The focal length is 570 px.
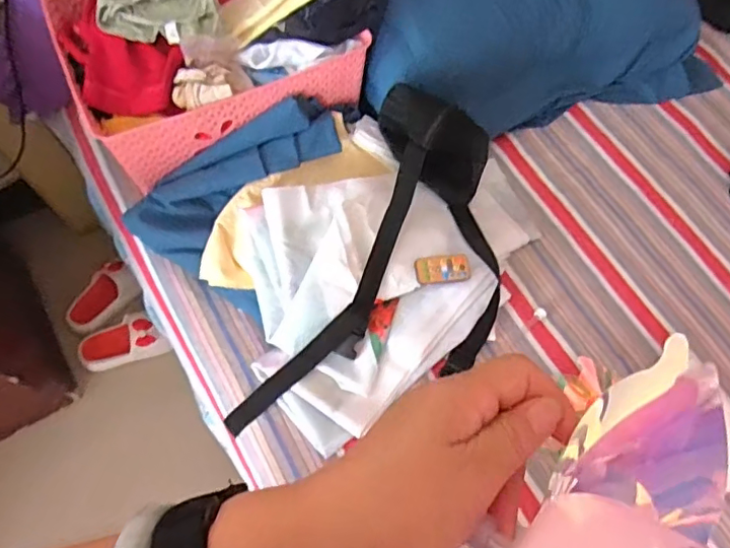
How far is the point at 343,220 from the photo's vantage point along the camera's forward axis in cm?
82.1

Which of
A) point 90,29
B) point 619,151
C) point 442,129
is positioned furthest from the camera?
point 619,151

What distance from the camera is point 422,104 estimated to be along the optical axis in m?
0.783

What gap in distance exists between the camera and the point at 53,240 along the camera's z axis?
1.321 m

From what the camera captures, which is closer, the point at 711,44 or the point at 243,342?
the point at 243,342

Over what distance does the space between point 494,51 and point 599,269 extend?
41.0 cm

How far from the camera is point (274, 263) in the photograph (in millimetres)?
790

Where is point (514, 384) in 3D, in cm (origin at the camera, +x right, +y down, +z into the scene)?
(6.5, 4.8, 24.3)

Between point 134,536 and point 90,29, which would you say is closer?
point 134,536

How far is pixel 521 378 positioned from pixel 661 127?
975 millimetres

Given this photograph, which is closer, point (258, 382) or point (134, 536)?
point (134, 536)

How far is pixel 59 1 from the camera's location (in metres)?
0.806

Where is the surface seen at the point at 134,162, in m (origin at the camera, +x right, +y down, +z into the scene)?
(-0.318, -0.154, 0.806)

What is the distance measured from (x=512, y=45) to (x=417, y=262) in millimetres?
435

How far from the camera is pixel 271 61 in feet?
2.630

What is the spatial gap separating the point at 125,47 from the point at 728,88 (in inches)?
42.30

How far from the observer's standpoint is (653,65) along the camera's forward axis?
3.295 ft

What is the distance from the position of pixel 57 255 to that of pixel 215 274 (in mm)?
717

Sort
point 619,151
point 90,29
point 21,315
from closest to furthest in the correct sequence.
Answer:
point 90,29
point 619,151
point 21,315

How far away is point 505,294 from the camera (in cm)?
85.4

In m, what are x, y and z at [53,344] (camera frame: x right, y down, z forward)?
(-0.704, 0.160, 1.328)

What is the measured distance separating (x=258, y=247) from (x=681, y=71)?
0.845m

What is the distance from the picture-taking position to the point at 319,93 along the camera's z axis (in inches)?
33.39
